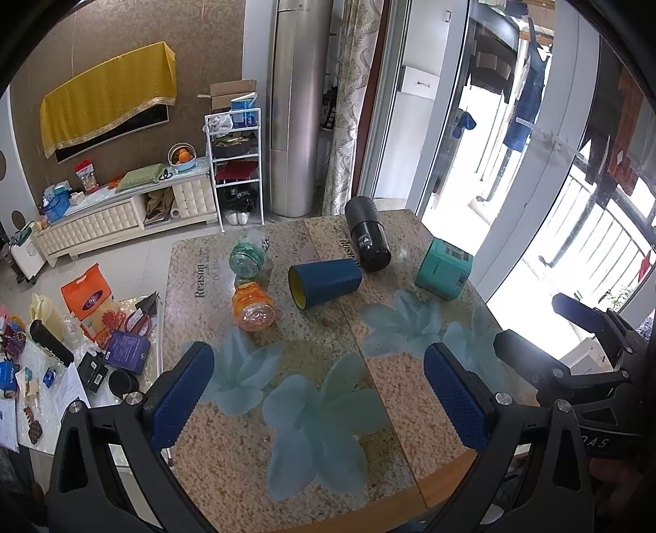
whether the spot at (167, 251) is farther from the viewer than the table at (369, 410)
Yes
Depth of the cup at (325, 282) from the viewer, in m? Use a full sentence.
The cup at (325, 282) sits 0.41 meters from the camera.
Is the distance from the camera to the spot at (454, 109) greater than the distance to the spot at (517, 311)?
No
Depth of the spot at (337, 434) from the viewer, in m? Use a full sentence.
From where the picture was taken, the spot at (337, 434) is about 0.30 meters away.
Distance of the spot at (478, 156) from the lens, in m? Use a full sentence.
The depth of the spot at (478, 156) is 1.98 meters.
